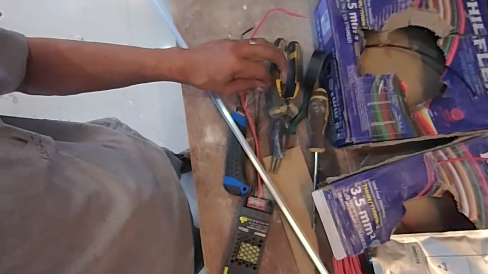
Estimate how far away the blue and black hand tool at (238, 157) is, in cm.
46.9
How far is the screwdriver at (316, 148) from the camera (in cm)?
46.4
